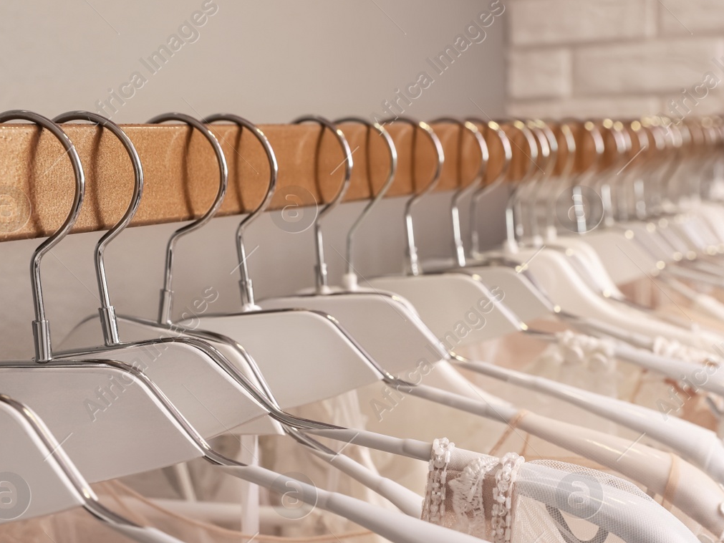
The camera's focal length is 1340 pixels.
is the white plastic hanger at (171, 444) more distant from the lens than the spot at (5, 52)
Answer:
no
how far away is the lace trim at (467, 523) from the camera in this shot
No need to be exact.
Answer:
24 inches
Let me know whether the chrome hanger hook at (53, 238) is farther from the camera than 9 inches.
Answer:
yes
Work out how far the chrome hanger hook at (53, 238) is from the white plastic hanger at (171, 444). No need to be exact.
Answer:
4 inches
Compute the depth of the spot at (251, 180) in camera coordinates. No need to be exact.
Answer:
27 inches
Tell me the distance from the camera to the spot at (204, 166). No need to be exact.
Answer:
26 inches
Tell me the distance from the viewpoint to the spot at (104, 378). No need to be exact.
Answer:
23 inches
